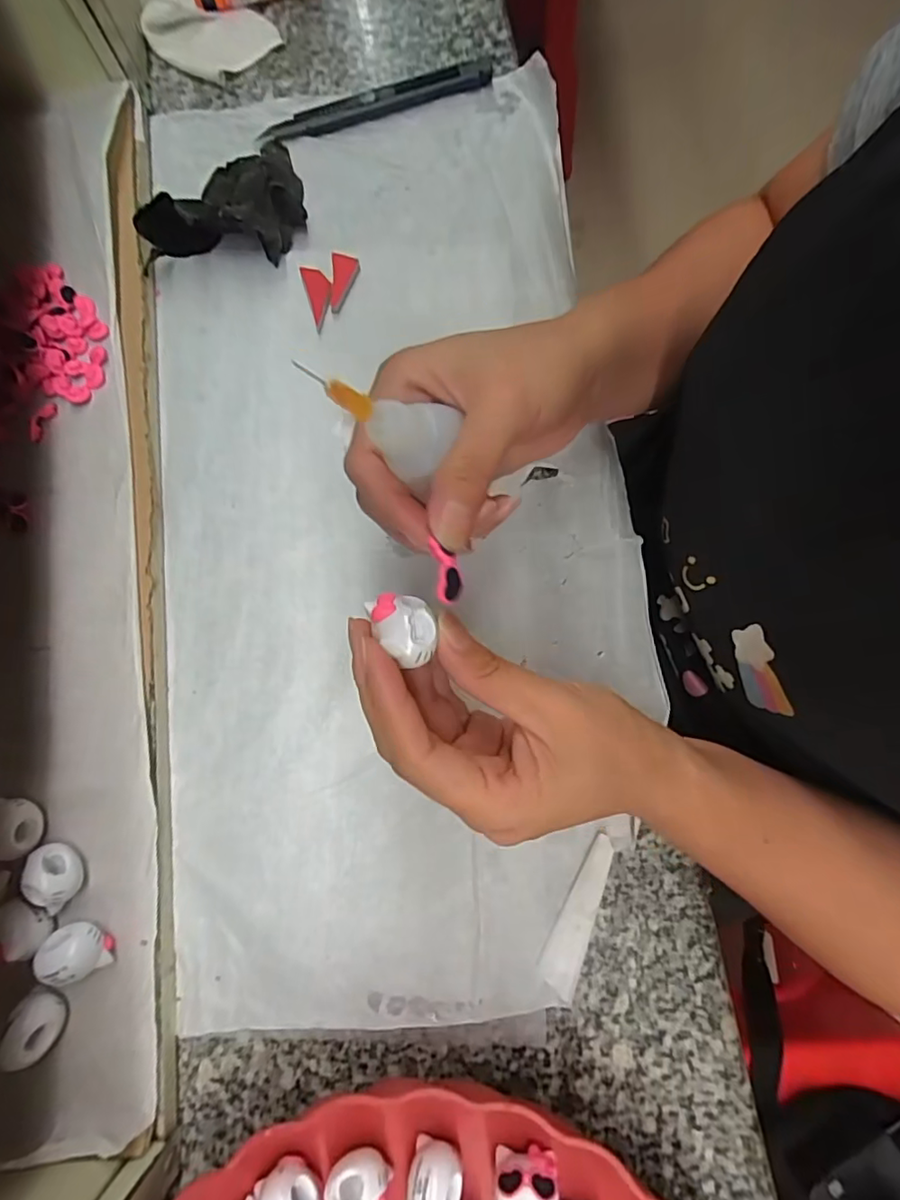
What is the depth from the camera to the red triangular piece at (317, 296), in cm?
31.1
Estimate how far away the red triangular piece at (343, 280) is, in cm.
31.3
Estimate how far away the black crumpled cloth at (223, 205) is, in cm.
30.8
